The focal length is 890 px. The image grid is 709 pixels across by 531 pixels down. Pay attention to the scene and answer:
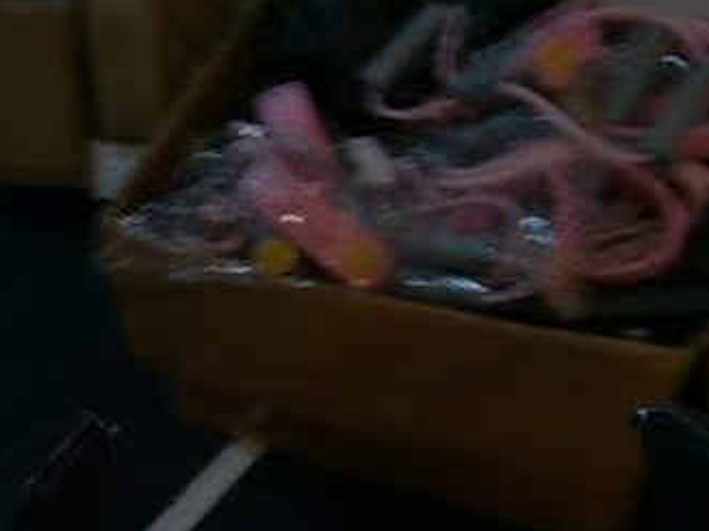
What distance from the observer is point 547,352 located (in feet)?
2.093

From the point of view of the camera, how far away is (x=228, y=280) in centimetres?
67.4

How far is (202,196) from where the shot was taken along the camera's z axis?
0.710 m

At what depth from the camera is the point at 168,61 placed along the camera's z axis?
3.347 feet

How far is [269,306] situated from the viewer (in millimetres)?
687

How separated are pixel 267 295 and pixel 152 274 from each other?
0.096 meters

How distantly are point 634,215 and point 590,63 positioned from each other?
12.9 cm

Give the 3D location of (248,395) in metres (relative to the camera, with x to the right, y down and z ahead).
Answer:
(-0.097, 0.120, 0.803)

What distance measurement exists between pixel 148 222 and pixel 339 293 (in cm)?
17.2

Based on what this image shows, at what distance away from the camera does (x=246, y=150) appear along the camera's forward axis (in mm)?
727

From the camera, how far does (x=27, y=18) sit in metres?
1.040

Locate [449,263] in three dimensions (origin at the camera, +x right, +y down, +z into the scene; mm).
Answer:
(71, 0, 670)

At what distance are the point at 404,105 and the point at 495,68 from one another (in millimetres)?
86

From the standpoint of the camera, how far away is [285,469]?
909 millimetres

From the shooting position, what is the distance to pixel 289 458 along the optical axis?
91.7cm

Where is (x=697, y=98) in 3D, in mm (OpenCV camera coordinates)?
(264, -127, 703)

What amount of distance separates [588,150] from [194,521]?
1.707 ft

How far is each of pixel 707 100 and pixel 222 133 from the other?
1.333 ft
